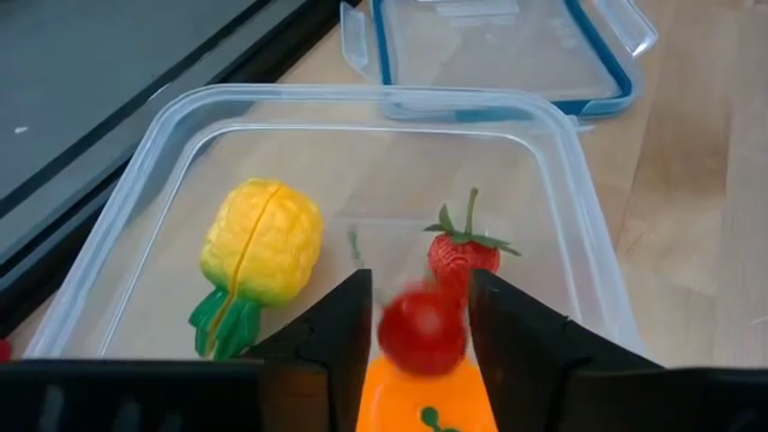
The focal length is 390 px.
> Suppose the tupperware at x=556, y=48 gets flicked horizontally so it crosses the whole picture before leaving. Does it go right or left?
Left
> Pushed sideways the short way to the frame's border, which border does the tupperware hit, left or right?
Right
